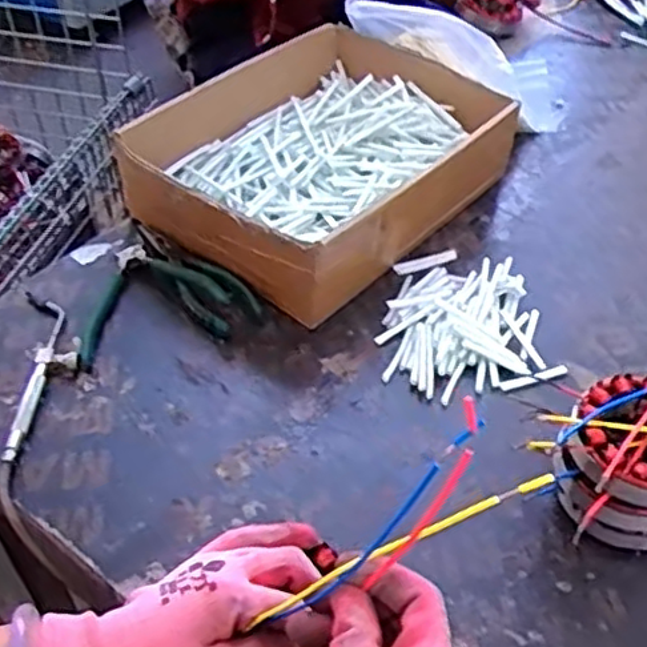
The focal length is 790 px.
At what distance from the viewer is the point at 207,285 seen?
0.679 m

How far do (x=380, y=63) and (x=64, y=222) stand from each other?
0.639 metres

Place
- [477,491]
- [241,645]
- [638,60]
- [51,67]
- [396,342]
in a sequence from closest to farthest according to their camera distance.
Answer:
[241,645] → [477,491] → [396,342] → [638,60] → [51,67]

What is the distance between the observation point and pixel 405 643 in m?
0.354

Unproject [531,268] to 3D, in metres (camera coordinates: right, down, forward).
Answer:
(0.192, -0.051, 0.728)

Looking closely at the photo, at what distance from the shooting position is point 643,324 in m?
0.680

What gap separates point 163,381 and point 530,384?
0.954ft

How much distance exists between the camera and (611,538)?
0.508 metres

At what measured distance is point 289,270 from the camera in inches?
24.88

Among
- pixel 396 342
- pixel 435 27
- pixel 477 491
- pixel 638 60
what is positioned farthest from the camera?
pixel 638 60

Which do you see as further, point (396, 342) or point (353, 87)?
point (353, 87)

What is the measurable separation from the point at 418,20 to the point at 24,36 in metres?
0.989

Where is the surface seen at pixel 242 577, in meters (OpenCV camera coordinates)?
(-0.044, 0.138, 0.431)

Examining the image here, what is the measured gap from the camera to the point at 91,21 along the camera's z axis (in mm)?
1459

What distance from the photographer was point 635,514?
1.565 feet

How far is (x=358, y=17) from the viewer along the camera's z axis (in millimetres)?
847

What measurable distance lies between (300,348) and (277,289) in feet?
0.173

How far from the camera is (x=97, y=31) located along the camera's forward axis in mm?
1474

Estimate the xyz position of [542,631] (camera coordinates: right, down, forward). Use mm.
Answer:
(135, 190, 488)

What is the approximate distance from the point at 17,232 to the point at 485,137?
70.4cm

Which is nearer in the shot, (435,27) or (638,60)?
(435,27)

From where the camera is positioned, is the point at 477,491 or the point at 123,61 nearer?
the point at 477,491

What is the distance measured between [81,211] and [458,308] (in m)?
0.802
